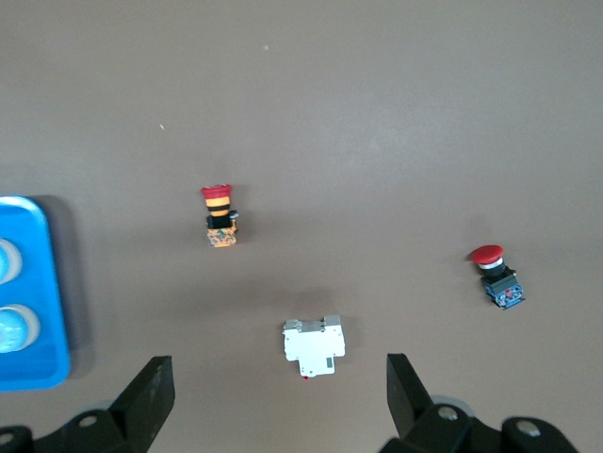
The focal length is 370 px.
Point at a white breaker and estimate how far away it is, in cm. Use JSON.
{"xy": [313, 342], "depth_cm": 47.1}
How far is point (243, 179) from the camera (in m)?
0.479
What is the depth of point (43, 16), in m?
0.456
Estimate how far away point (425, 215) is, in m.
0.479
